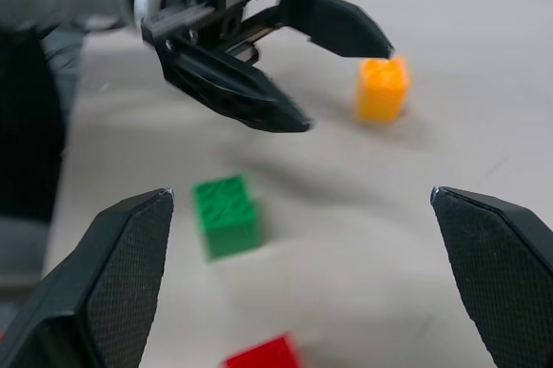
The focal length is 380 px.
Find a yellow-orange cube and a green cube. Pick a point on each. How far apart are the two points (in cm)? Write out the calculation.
Yellow-orange cube: pixel (383, 86), depth ≈ 25.4 cm
Green cube: pixel (225, 204), depth ≈ 19.0 cm
Difference in the image plane ≈ 12.4 cm
Depth difference = 25.4 - 19.0 = 6.4 cm
Total distance = √(difference in the image plane² + depth difference²) = √(12.4² + 6.4²) = 14.0 cm
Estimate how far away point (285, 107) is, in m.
0.166
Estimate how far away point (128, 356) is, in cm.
6.8
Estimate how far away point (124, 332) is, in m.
0.067
